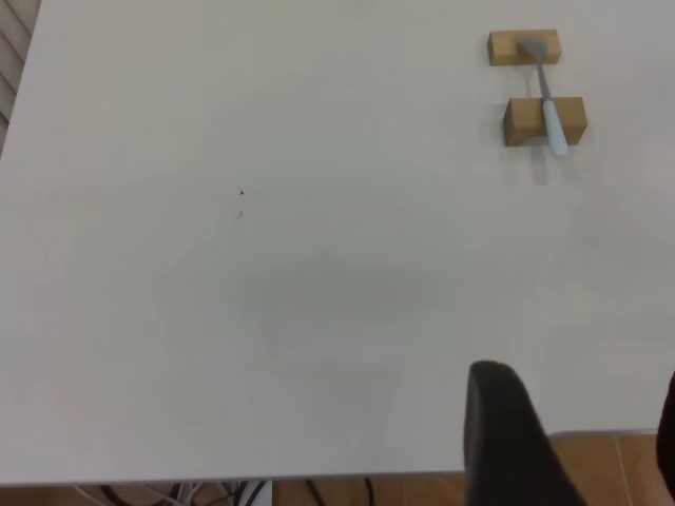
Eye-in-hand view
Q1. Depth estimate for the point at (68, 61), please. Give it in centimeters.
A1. Around 62.0 cm.

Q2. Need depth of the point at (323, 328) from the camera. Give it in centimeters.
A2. Around 49.7 cm.

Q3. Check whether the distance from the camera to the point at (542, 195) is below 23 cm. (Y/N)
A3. N.

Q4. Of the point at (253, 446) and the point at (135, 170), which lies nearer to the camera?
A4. The point at (253, 446).

